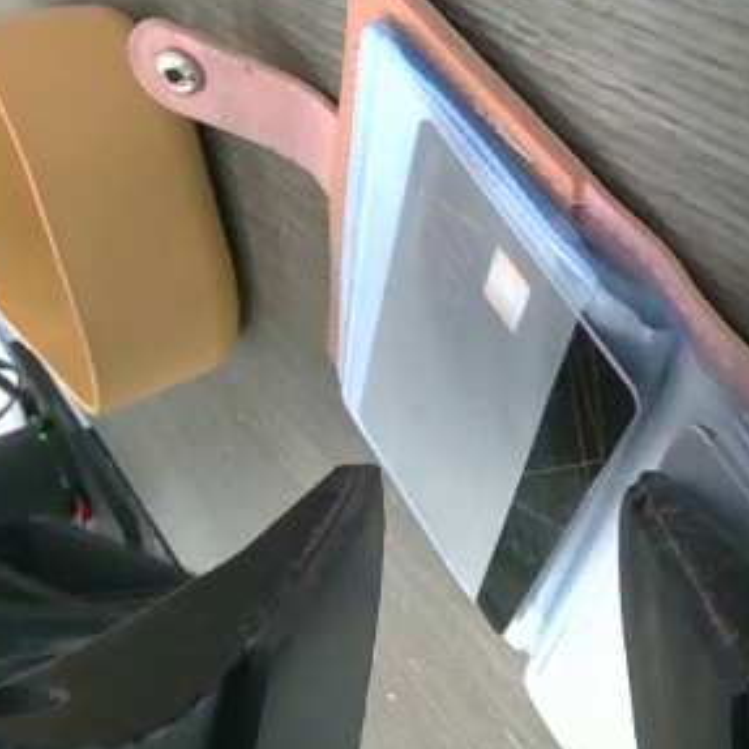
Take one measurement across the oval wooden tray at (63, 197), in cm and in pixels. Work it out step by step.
True size ≈ 9.2 cm
Edges: (13, 14), (156, 393)
Size in pixels = sqrt((156 - 13)^2 + (393 - 14)^2) = 405 px
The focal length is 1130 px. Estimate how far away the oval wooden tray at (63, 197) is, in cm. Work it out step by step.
Depth = focal length * true size / size in pixels = 1130 * 9.2 / 405 = 25.7 cm
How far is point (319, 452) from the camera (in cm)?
29.2
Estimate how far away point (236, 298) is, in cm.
28.0
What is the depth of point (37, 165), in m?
0.244
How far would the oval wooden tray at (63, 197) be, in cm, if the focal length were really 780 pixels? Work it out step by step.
Depth = focal length * true size / size in pixels = 780 * 9.2 / 405 = 17.7 cm
